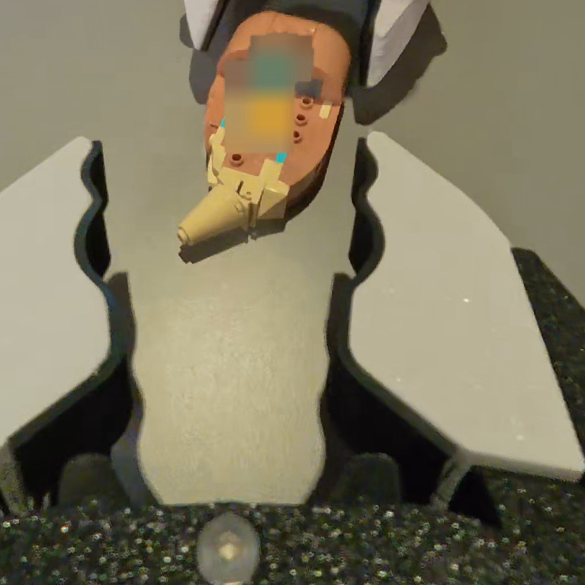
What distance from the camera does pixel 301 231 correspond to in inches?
7.51

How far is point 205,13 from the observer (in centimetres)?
17.7

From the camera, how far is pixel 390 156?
11.4 cm

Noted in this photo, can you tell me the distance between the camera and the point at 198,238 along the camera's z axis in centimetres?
17.2

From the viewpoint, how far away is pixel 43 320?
0.252 ft

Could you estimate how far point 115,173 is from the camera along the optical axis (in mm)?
191

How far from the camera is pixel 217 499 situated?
0.16m
